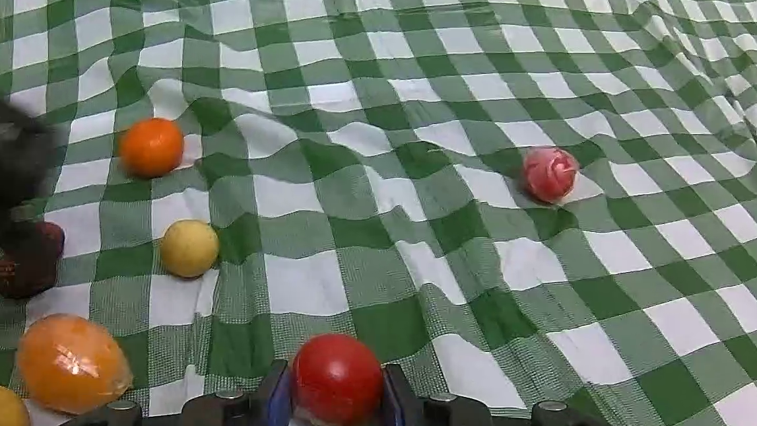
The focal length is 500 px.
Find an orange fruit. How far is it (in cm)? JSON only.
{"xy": [72, 366], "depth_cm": 13.9}
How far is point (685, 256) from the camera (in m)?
0.220
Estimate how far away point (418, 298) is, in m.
0.190
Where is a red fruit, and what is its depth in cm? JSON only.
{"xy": [548, 169], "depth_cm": 24.7}
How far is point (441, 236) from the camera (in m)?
0.224
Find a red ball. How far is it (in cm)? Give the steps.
Location: (336, 369)
Edge pixels: (337, 334), (337, 425)
Apparent size = 425 − 334 = 91 px
Real size ≈ 2.5 cm
Distance from the camera = focal length × real size / apparent size = 500 × 2.5 / 91 = 13.7 cm
